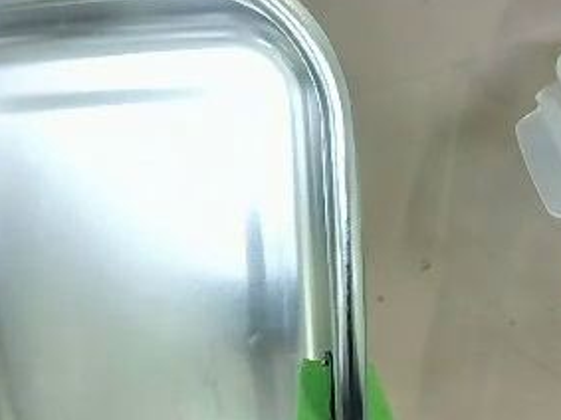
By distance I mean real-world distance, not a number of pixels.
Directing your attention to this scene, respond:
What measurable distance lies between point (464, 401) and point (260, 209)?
15.8 centimetres

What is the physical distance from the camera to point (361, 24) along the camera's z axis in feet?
1.013

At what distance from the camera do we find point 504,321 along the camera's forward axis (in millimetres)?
335

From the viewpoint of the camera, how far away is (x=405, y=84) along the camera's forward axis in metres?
0.313

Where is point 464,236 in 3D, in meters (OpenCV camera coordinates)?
(0.085, 0.013, 0.327)

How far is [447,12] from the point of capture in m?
0.305

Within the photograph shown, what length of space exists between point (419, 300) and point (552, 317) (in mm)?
68

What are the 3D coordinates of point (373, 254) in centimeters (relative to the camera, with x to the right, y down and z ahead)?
(4.3, 2.1, 33.1)

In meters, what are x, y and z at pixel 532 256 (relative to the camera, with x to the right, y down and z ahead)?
(0.119, 0.023, 0.327)

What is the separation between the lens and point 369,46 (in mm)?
311

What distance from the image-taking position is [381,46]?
0.311 metres

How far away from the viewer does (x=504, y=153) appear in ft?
1.041

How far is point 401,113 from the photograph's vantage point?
31.6cm

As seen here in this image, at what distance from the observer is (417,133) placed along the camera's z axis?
0.318 meters
